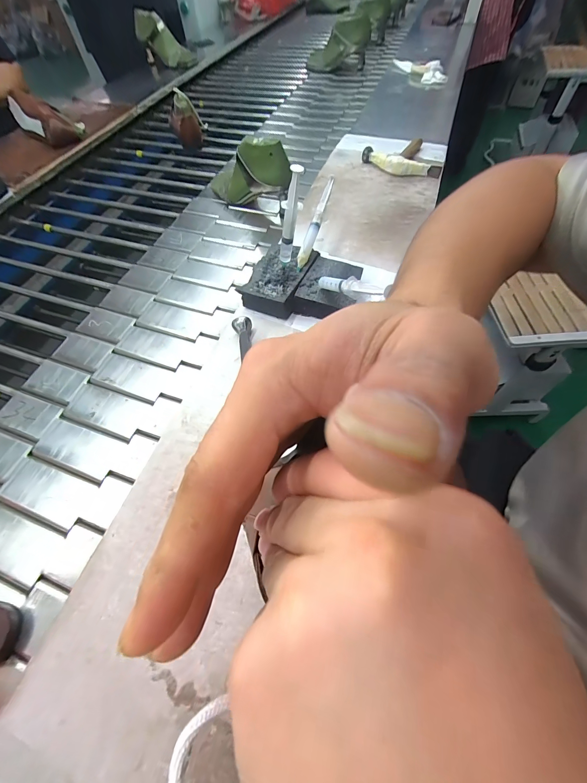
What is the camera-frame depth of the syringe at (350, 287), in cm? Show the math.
Edge pixels: (317, 281), (387, 295)
Physical span across the line of sight ≈ 9.0 cm
Span in pixels = √((387 - 317)² + (295 - 281)²) = 71 px
Focal length ≈ 320 px
Depth = focal length · physical span / span in pixels = 320 · 9.0 / 71 = 40.6 cm
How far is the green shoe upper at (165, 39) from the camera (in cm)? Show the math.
Edge pixels: (134, 9), (189, 67)
Physical span across the line of sight ≈ 30.4 cm
Span in pixels = √((189 - 134)² + (67 - 9)²) = 80 px
Depth = focal length · physical span / span in pixels = 320 · 30.4 / 80 = 121.6 cm
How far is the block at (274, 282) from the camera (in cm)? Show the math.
Edge pixels: (294, 246), (263, 313)
Physical span across the line of sight ≈ 11.6 cm
Span in pixels = √((294 - 263)² + (313 - 246)²) = 74 px
Depth = focal length · physical span / span in pixels = 320 · 11.6 / 74 = 50.2 cm
